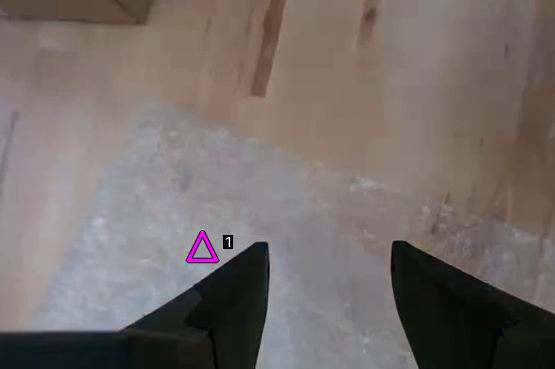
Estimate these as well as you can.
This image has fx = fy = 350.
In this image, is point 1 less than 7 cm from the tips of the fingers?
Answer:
no
